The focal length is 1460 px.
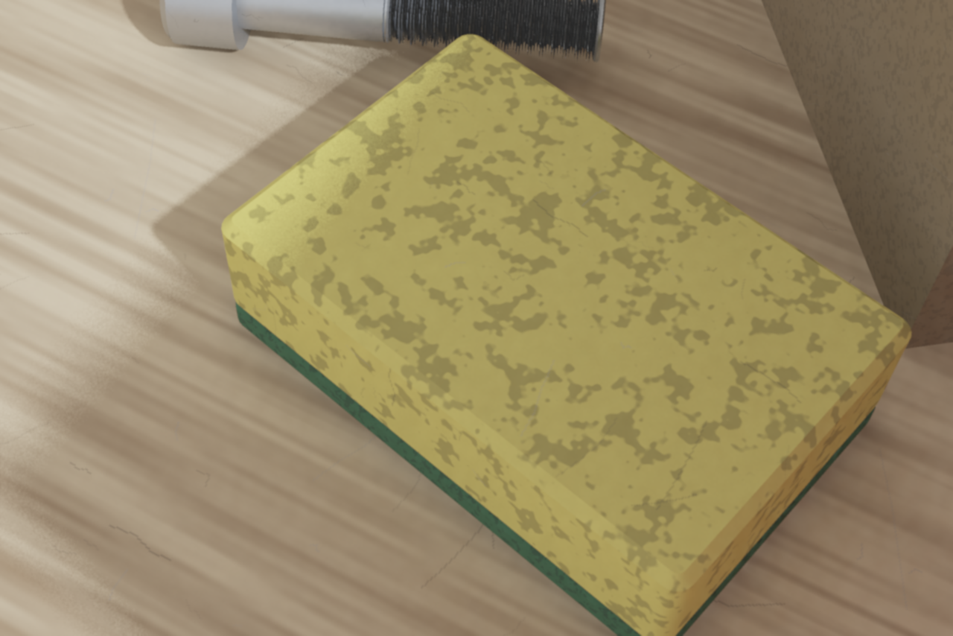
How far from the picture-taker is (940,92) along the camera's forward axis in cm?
25.5

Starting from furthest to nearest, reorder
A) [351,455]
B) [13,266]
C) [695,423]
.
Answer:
[13,266] > [351,455] > [695,423]

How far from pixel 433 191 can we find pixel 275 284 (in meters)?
0.033

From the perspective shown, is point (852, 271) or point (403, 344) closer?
point (403, 344)

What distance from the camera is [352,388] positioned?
0.863 feet

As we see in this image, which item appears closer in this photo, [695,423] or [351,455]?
[695,423]

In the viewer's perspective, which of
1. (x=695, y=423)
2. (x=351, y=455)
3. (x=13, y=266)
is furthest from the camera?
(x=13, y=266)

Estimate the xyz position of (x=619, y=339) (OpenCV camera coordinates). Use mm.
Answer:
(24, 4, 248)

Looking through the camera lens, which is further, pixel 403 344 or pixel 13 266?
pixel 13 266

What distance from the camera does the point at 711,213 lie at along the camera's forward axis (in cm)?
26.4

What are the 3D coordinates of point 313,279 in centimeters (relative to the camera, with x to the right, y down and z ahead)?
(-2.8, -0.7, 25.3)

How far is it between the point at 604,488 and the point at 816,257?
91 millimetres

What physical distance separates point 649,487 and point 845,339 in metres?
0.046

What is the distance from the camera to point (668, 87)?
32.3 cm

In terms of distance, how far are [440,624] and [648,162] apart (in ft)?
0.300

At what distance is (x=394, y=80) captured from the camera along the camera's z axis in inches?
12.67

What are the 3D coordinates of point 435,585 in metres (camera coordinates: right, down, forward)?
(-0.007, 0.047, 0.255)

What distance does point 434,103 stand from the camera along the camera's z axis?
277mm

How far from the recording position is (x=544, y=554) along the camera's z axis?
0.249m

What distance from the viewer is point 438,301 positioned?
251 millimetres

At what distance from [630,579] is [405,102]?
0.101m

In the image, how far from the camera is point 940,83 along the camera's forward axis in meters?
0.255

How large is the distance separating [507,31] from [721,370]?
104 millimetres
